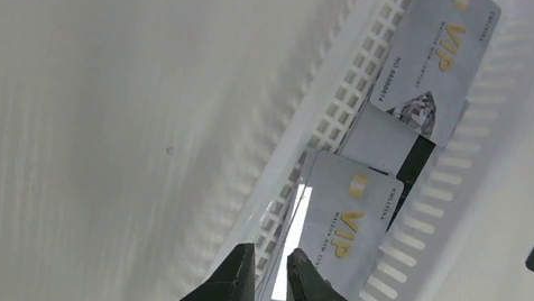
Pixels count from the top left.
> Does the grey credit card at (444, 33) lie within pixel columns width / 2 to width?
Yes.
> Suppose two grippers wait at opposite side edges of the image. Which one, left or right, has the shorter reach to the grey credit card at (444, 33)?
Right.
